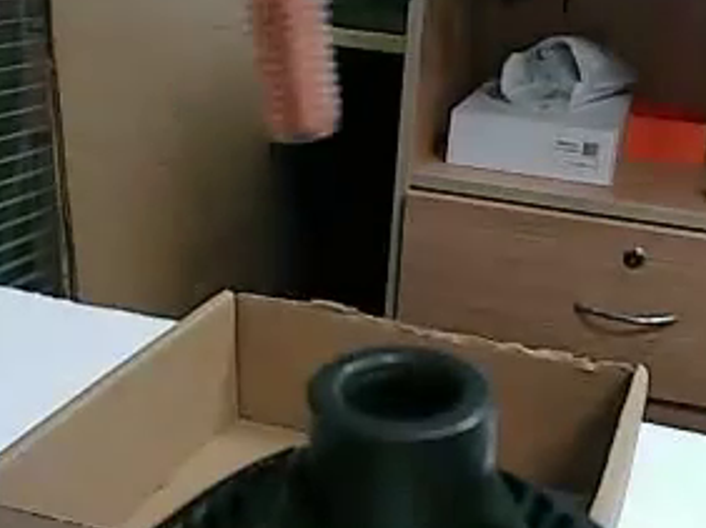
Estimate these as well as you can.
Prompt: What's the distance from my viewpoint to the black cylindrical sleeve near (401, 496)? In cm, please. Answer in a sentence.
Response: The z-distance from the camera to the black cylindrical sleeve near (401, 496) is 11.7 cm.

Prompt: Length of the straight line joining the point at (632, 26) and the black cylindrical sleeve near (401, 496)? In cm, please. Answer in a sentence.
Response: Between the point at (632, 26) and the black cylindrical sleeve near (401, 496), the distance is 141.0 cm.

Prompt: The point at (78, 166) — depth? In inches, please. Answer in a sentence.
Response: Measured from the camera, the point at (78, 166) is 50.5 in away.

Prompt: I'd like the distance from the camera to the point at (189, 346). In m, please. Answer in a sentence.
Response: Along the camera's viewing axis, the point at (189, 346) is 0.390 m out.

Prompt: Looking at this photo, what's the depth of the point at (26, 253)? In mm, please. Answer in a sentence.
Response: From the lens, the point at (26, 253) is about 1268 mm away.

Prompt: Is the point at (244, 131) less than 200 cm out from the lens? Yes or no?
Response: Yes.

